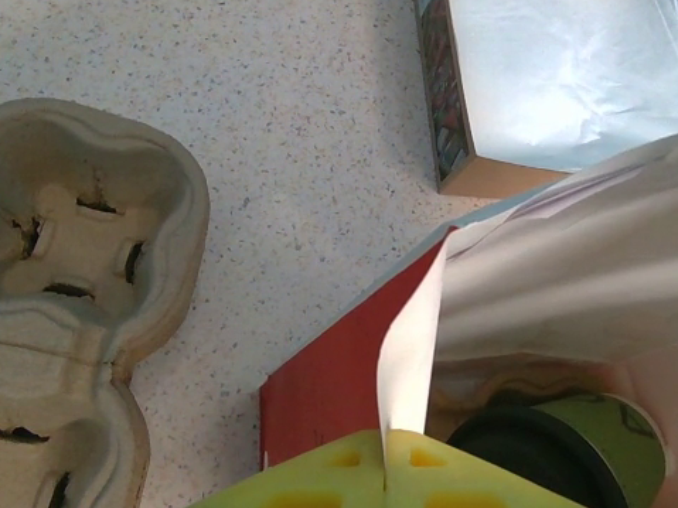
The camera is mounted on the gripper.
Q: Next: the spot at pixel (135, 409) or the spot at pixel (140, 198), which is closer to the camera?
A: Looking at the spot at pixel (135, 409) and the spot at pixel (140, 198), what sits nearer the lens is the spot at pixel (135, 409).
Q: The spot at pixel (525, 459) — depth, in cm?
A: The depth of the spot at pixel (525, 459) is 22.7 cm.
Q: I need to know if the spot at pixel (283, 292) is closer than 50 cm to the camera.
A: Yes
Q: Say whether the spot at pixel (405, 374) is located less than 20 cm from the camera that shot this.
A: Yes
